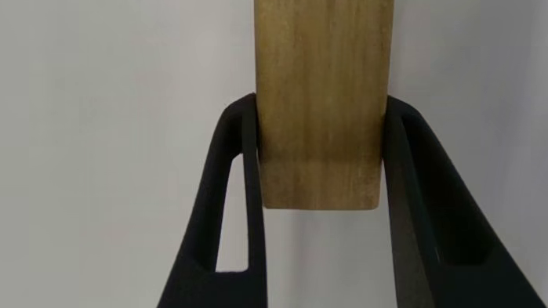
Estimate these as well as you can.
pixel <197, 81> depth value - 0.177 metres
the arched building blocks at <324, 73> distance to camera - 0.112 metres
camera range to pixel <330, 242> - 0.193 metres
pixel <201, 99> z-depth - 0.179 metres
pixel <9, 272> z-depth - 0.219 metres
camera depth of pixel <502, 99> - 0.166 metres
